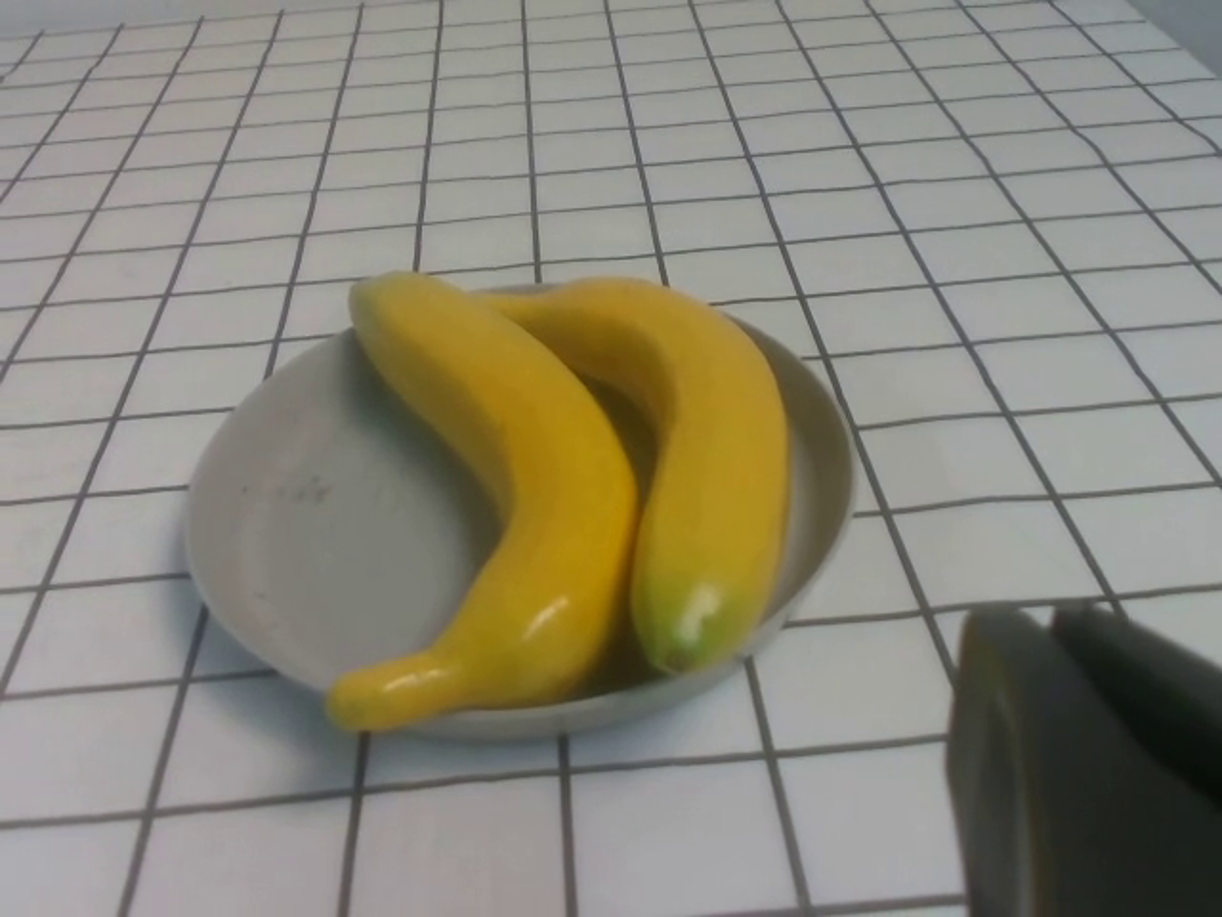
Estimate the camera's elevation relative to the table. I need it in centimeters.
22.6 cm

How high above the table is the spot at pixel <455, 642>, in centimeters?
3.4 cm

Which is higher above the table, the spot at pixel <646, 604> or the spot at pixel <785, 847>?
The spot at pixel <646, 604>

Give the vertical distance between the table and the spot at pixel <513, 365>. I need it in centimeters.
4.5 cm

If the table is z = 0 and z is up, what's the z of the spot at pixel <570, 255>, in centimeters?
0.0 cm

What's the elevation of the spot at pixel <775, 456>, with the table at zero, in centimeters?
3.9 cm

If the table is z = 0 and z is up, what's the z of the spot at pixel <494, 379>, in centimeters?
4.3 cm

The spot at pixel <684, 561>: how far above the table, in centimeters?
4.4 cm

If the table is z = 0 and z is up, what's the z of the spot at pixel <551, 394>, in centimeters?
4.3 cm

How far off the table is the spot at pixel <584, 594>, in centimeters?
3.5 cm

